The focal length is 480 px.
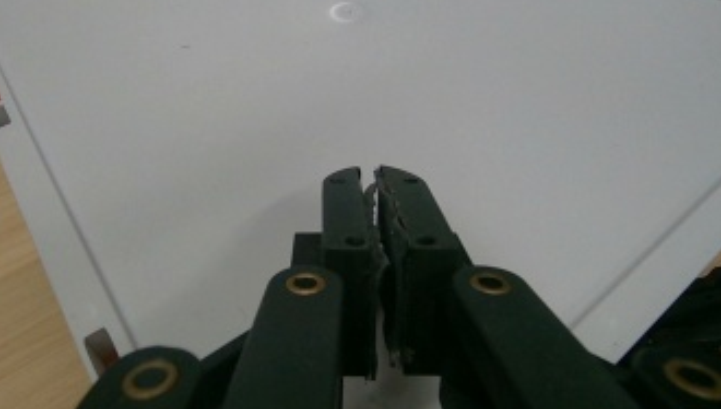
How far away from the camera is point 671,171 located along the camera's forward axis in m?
0.131

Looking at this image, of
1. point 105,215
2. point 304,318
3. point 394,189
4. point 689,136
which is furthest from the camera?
point 689,136

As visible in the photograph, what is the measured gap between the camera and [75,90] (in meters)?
0.137

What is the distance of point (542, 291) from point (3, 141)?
140 mm

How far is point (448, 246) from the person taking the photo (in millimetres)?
77

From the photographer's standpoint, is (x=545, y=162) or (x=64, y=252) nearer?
(x=64, y=252)

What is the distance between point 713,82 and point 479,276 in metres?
0.130

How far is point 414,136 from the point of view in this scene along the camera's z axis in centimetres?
12.3

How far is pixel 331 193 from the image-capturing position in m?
0.091

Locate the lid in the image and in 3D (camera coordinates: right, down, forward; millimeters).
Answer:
[296, 84], at (-20, -37, 145)

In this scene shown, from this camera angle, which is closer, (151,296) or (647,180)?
(151,296)

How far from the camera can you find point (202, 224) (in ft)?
0.370

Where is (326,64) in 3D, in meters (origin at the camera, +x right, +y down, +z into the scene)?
(-0.011, -0.045, 0.151)

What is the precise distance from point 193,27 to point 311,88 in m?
0.053

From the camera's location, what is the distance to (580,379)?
0.184ft

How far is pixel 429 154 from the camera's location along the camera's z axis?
0.389 feet

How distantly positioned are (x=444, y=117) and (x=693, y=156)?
6.7cm

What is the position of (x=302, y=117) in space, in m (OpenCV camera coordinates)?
(-0.017, -0.025, 0.136)
